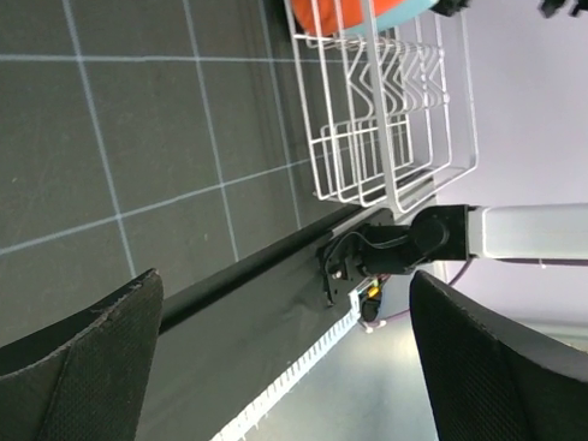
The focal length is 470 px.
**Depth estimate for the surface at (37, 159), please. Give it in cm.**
28.7 centimeters

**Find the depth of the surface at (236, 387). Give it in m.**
0.419 meters

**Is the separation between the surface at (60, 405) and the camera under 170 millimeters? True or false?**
true

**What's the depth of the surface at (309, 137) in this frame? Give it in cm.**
52.5 centimeters

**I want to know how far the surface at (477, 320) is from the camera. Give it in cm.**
10.1 centimeters

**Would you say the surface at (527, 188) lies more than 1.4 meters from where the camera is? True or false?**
false

